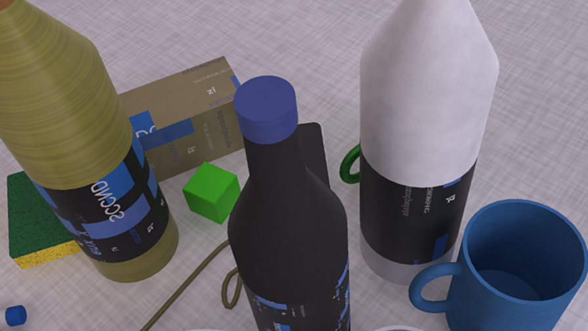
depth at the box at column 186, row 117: 59 centimeters
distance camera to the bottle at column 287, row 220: 34 centimeters
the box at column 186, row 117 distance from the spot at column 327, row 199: 28 centimeters
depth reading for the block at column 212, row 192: 58 centimeters
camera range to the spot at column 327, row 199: 36 centimeters
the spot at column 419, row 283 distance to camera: 46 centimeters
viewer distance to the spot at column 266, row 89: 29 centimeters
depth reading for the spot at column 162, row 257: 57 centimeters
